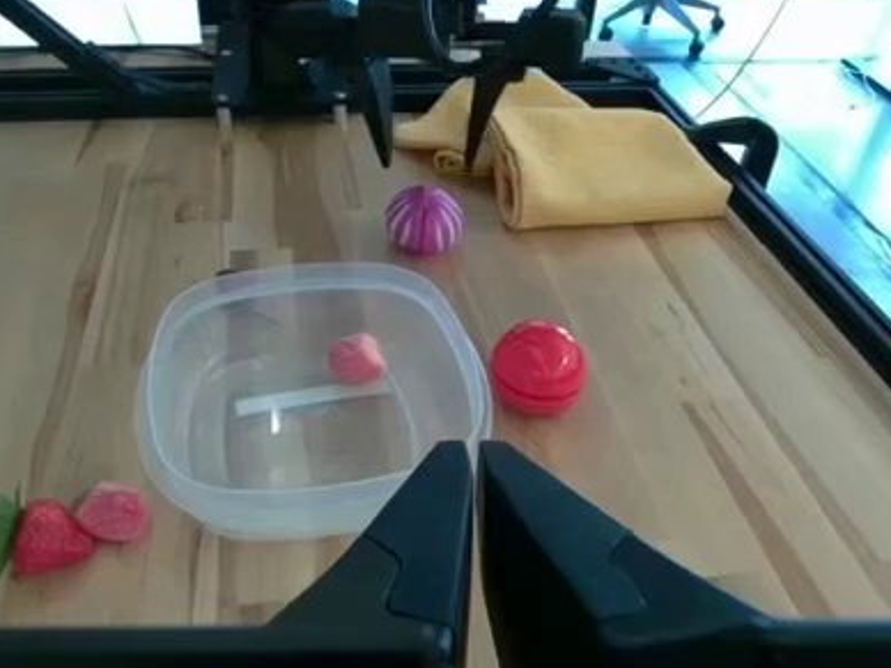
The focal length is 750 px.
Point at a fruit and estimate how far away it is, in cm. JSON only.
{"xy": [111, 513], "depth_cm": 35.4}
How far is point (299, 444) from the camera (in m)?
0.407
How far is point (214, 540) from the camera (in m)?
0.359
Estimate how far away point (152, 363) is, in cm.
42.3
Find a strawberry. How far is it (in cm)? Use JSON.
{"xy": [35, 536], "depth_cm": 33.3}
